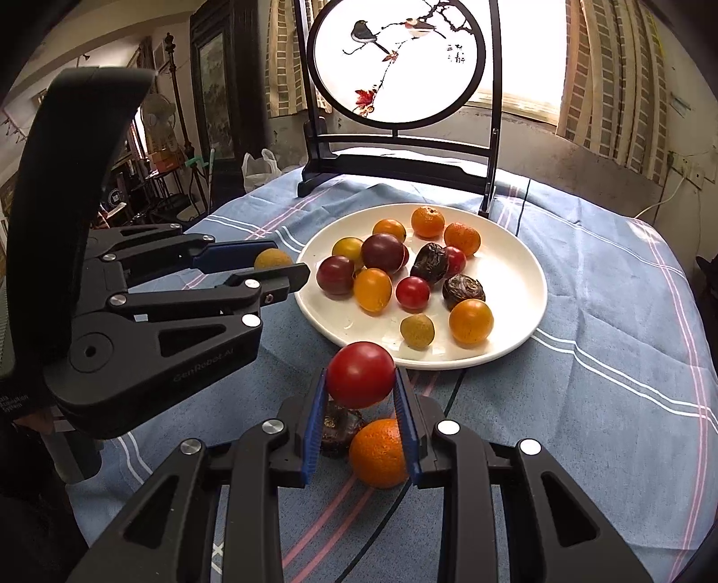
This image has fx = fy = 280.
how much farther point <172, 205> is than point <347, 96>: 1988 mm.
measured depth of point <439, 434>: 75 mm.
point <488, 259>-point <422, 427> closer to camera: Point <422, 427>.
